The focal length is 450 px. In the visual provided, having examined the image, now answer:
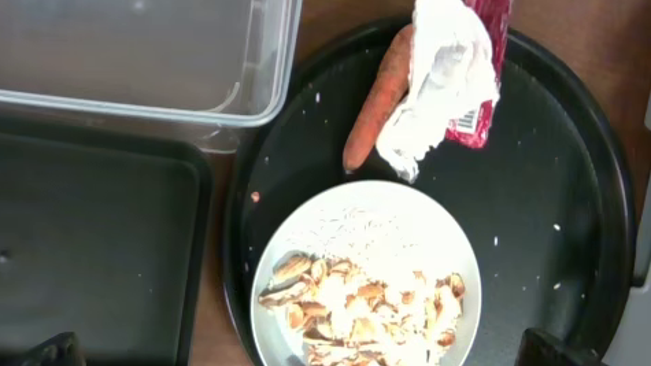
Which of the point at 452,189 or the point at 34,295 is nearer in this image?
the point at 34,295

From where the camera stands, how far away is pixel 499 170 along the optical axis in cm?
39.6

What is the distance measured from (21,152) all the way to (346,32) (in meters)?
0.260

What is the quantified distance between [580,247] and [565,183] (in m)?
0.061

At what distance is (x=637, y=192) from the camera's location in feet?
1.427

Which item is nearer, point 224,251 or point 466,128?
point 224,251

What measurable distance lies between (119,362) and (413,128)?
0.281 metres

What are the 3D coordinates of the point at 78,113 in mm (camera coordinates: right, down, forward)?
(-168, -48, 296)

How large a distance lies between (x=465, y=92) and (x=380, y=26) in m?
0.085

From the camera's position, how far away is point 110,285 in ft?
1.018

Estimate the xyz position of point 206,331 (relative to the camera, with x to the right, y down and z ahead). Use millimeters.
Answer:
(-90, 112, 327)

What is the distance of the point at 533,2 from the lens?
41.8 centimetres

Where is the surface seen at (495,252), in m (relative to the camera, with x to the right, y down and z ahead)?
(0.148, 0.061, 0.392)

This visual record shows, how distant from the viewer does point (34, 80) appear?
0.305 meters

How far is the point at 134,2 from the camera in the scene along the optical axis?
1.067ft

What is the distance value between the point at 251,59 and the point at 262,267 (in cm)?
15.9

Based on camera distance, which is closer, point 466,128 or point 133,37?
point 133,37

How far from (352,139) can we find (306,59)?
0.230ft

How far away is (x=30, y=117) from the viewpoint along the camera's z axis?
298 mm

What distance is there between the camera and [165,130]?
0.315 m

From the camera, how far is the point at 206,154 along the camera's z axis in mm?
329
